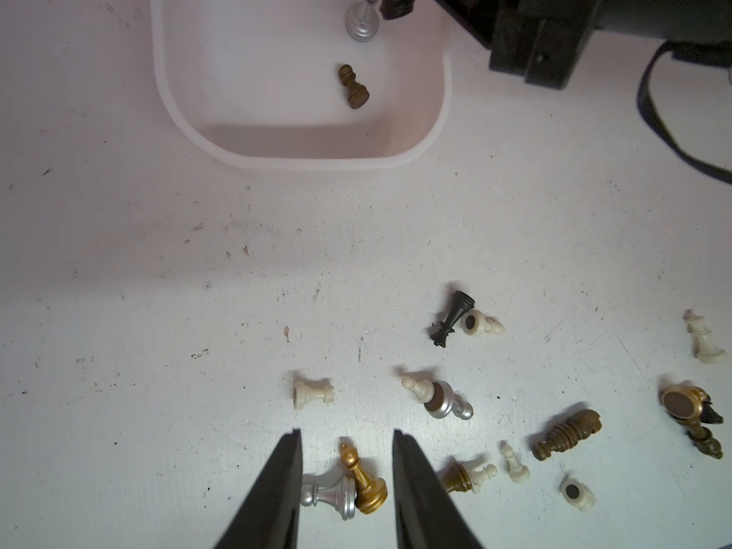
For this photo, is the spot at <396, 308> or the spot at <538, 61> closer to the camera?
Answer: spot at <538, 61>
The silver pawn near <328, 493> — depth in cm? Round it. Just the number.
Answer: 22
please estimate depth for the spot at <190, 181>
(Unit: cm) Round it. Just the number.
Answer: 21
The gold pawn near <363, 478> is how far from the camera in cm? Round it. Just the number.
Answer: 23
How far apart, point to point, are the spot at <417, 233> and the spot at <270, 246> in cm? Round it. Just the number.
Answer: 11
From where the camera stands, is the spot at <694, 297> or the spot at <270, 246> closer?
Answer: spot at <270, 246>
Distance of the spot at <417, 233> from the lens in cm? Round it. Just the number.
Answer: 25
